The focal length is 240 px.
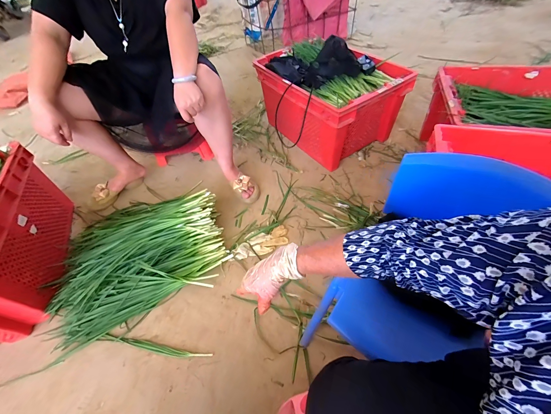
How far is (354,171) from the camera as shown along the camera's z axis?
110.6cm

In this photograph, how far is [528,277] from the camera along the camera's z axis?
0.584ft

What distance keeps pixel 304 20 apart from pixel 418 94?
1.13 metres

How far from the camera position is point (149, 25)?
80.9 cm

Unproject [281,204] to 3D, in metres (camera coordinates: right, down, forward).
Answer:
(0.025, -0.010, 1.018)

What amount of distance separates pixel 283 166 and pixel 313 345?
758mm

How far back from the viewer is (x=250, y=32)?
2155 mm

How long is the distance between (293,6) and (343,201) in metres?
1.67

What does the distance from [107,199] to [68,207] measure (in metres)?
0.18

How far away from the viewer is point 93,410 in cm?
62.8

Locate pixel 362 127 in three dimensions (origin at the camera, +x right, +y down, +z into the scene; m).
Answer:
(0.378, -0.344, 1.061)

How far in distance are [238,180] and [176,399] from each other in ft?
2.38

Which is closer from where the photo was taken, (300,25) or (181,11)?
(181,11)

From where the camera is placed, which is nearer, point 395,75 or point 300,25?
point 395,75

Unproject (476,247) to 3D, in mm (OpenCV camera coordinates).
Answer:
(187, 38, 227)

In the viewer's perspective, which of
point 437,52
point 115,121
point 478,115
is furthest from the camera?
point 437,52

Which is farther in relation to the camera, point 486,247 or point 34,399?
point 34,399

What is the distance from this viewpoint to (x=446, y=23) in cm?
200.0

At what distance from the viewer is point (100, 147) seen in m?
0.93

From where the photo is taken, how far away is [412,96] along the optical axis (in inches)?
55.26

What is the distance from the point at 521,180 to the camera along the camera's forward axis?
0.39 m

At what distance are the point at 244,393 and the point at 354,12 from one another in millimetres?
2654

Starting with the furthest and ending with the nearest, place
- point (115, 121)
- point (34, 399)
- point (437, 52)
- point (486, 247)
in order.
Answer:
point (437, 52), point (115, 121), point (34, 399), point (486, 247)
